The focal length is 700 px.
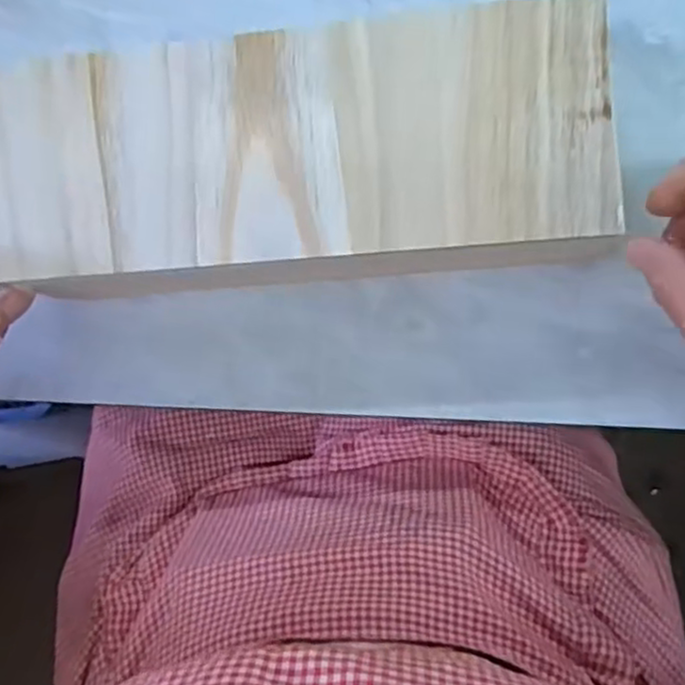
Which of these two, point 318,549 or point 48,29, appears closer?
point 318,549

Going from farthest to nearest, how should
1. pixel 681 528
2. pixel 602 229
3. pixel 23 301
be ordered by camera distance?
pixel 681 528 > pixel 23 301 > pixel 602 229

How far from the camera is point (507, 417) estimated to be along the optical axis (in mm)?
346

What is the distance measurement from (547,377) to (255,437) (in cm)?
20.8

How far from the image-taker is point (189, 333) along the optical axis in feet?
1.246

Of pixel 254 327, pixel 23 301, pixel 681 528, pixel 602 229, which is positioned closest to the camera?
pixel 602 229

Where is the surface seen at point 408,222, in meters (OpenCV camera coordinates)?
(0.028, -0.050, 0.292)

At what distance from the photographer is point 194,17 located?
0.382 metres

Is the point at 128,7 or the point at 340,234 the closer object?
the point at 340,234

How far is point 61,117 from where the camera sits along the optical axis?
1.055 ft

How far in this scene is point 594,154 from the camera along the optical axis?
0.927ft

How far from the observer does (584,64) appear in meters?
0.284

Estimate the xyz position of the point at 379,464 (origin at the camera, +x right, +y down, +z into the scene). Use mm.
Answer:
(23, 75, 426)

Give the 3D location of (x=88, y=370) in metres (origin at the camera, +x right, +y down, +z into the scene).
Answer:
(-0.141, 0.016, 0.393)

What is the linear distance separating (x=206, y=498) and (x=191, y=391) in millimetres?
90

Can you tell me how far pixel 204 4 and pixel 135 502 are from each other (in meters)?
0.295

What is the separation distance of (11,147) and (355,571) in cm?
25.5

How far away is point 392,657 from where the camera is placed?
20.9 centimetres

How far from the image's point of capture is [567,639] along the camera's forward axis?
1.070 ft

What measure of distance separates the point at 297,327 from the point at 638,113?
198 millimetres

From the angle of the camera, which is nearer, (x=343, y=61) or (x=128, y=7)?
(x=343, y=61)

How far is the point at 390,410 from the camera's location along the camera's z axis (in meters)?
0.357

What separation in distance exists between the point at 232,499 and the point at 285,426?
6.6cm
